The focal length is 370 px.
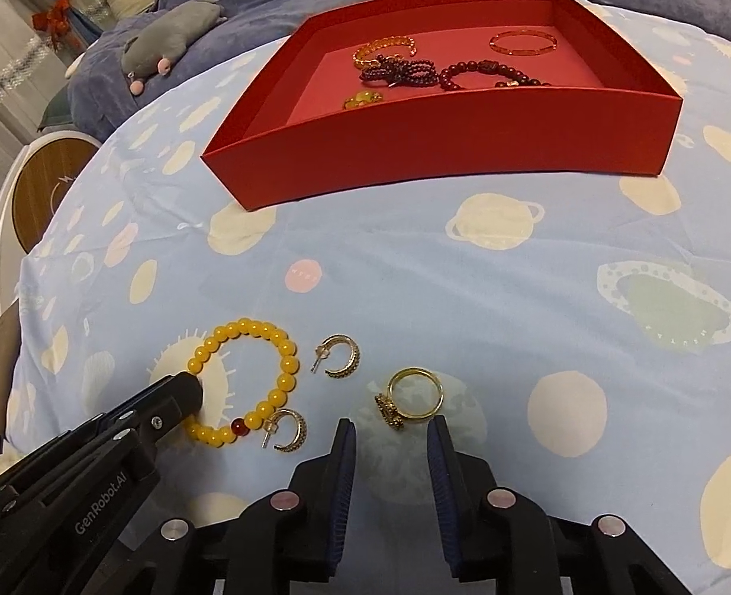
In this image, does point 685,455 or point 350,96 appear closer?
point 685,455

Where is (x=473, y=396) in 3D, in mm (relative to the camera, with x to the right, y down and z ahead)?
(38, 34, 121)

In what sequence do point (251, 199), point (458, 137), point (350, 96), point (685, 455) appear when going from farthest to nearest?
point (350, 96), point (251, 199), point (458, 137), point (685, 455)

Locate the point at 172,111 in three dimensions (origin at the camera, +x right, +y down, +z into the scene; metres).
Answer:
(-0.276, -0.272, 0.424)

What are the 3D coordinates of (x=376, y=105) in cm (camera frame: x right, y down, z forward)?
(0.4, -8.3, 14.3)

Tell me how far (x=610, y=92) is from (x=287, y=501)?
18.2 cm

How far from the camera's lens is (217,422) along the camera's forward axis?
150 mm

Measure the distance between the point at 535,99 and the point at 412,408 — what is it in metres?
0.134

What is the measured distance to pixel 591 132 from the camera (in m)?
0.131

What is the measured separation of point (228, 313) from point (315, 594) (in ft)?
0.447

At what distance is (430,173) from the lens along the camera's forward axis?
175mm

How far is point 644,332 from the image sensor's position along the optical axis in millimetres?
109

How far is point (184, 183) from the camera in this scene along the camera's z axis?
27.1 cm

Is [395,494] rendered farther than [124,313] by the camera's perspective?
No

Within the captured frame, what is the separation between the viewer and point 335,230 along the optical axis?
0.596ft

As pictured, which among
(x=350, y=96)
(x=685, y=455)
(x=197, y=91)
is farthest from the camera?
(x=197, y=91)

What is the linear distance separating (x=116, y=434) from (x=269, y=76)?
25.0 cm

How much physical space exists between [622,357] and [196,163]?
33.1cm

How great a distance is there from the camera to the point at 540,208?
151 millimetres

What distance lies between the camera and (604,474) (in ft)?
0.301

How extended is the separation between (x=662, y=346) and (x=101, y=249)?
1.354 ft

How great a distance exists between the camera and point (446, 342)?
0.135 meters

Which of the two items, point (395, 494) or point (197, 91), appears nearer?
point (395, 494)
